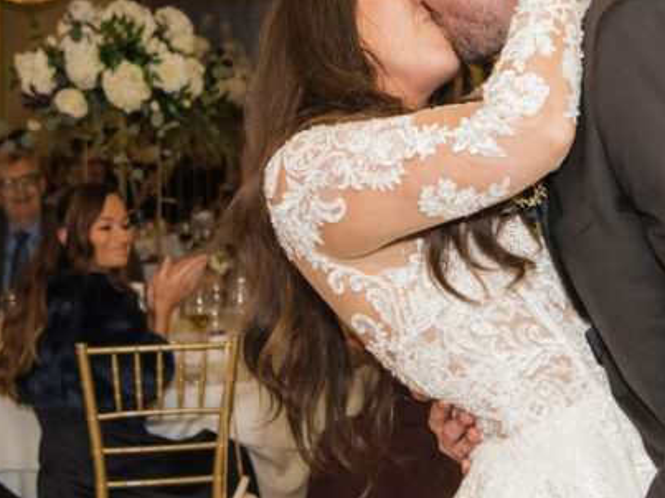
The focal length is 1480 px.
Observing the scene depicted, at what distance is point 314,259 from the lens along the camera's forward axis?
5.98 feet

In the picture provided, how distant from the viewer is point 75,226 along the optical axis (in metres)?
4.57

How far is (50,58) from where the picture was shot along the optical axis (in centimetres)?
552

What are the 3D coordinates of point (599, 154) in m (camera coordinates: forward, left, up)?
(1.51, -0.28, 0.10)

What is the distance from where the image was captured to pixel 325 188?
1.73m

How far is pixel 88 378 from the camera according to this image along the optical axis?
4104mm

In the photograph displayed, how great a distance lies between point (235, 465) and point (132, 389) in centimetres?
53

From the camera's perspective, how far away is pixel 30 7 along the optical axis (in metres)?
14.7

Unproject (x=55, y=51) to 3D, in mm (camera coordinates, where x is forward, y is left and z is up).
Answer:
(5523, 1037, 738)

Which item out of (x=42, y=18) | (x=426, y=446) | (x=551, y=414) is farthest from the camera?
(x=42, y=18)

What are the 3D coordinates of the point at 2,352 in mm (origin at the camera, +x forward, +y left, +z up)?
(4462, 978, -302)

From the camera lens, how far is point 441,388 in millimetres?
1873

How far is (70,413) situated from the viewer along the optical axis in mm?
4405

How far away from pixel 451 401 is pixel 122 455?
8.88 feet

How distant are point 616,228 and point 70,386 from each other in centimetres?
304

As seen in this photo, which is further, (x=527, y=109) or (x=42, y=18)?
(x=42, y=18)

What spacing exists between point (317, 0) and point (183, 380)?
8.12 feet

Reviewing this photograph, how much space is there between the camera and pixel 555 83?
4.96 feet

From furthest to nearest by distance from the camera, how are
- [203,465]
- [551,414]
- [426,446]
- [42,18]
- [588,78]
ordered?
[42,18]
[203,465]
[426,446]
[551,414]
[588,78]

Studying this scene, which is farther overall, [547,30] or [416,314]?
[416,314]

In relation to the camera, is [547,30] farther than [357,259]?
No

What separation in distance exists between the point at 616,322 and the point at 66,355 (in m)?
2.97

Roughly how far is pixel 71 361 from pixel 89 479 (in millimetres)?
371
